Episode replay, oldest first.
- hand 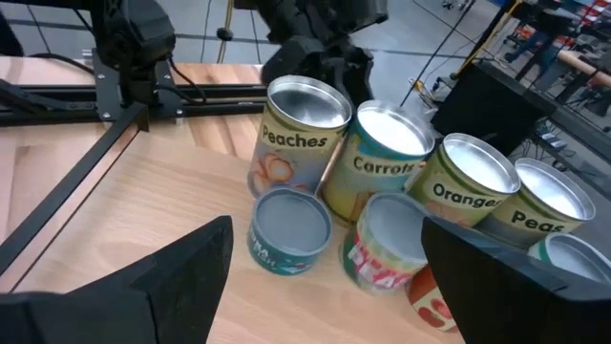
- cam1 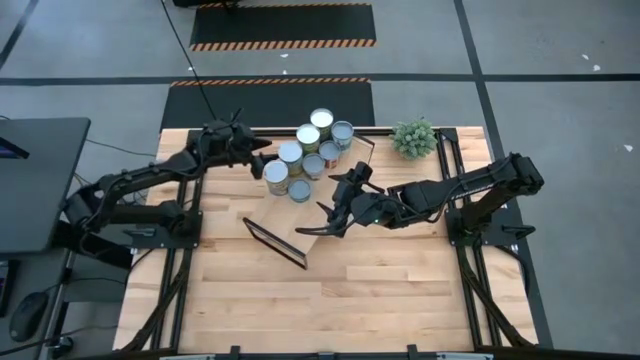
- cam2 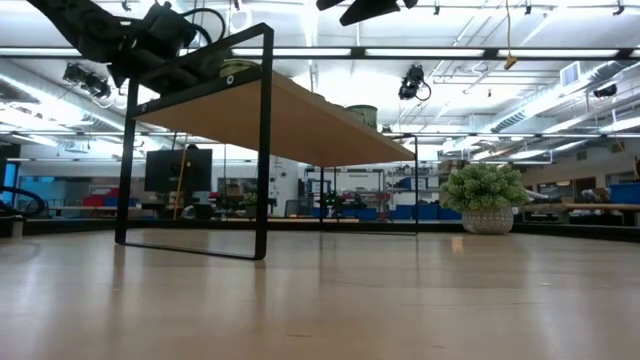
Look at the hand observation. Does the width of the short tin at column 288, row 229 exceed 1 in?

Yes

